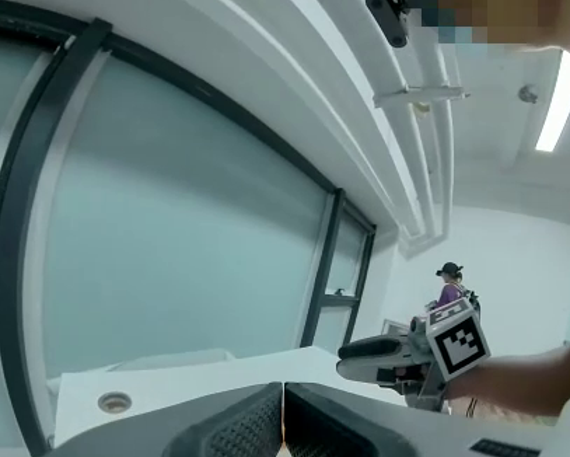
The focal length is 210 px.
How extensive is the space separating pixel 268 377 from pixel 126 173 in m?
0.88

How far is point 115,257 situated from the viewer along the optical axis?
2.197ft

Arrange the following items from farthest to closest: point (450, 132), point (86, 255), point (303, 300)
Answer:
point (303, 300)
point (450, 132)
point (86, 255)

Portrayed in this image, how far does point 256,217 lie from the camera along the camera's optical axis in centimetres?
118.6

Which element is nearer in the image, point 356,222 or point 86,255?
point 86,255

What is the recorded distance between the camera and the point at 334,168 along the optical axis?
1.43m

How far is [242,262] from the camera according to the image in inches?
44.30

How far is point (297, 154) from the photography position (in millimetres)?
1337

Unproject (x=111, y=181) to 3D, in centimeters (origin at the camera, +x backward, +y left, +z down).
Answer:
(-65.9, 62.6, -20.2)

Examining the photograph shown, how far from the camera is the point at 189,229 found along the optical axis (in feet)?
2.95

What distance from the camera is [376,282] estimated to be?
214.5 cm

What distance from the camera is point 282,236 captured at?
1.34 m

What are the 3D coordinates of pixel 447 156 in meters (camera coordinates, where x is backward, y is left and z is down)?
(-1.195, -1.036, -0.515)

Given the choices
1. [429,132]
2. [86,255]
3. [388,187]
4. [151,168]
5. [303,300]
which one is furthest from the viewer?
[429,132]

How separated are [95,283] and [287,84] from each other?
105.8cm

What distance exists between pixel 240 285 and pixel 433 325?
40.29 inches

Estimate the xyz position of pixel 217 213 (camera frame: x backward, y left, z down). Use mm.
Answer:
(-1006, 321, -77)

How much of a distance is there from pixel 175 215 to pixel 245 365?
664mm

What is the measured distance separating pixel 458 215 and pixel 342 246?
2.13 m

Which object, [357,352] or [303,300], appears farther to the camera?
[303,300]

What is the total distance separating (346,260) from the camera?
203.6 centimetres

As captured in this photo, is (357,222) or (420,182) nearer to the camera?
(420,182)

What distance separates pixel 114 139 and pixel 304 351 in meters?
1.14
